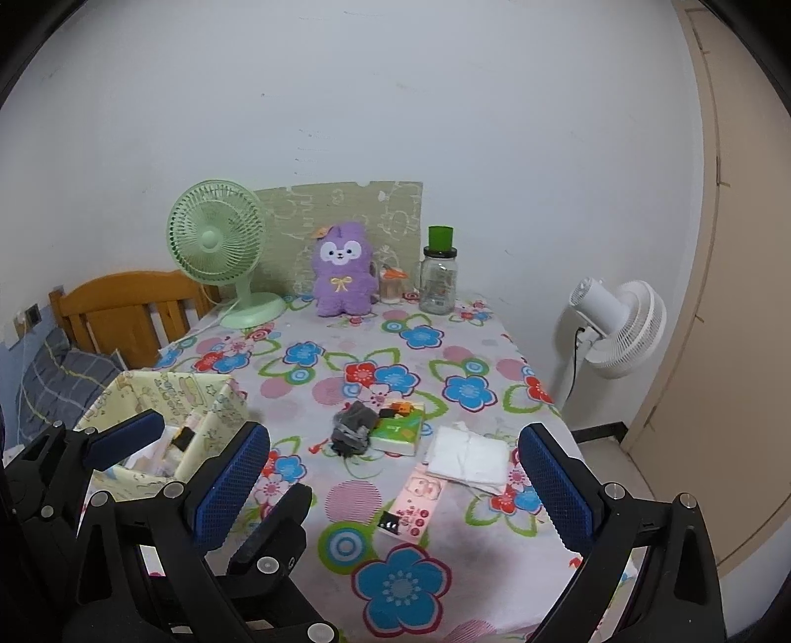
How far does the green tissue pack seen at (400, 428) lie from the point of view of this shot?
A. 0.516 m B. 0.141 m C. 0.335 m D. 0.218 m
C
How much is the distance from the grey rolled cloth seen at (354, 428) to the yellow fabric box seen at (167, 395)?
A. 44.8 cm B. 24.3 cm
B
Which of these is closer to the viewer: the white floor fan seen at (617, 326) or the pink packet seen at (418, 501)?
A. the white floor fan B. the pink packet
B
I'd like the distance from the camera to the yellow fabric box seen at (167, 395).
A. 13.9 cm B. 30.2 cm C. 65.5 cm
B
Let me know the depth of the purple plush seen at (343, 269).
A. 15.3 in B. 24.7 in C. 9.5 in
B
